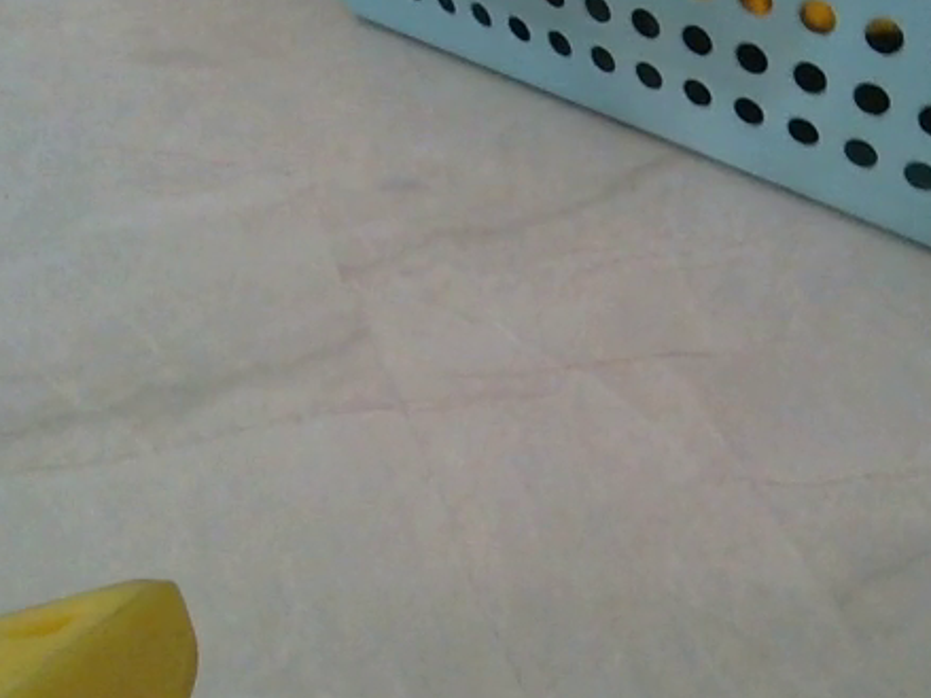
Question: how far to strafe and how far to raise or lower to aim at the basket located at [773, 49]
A. 3.9 cm right; 4.1 cm down B. 3.9 cm left; 4.1 cm up C. 3.9 cm right; 4.1 cm up D. 3.9 cm left; 4.1 cm down
Answer: C

Question: How far should I advance the hand so its fingertips are level with the basket located at [773, 49]?
A. 6.4 cm B. 13.0 cm
Answer: B

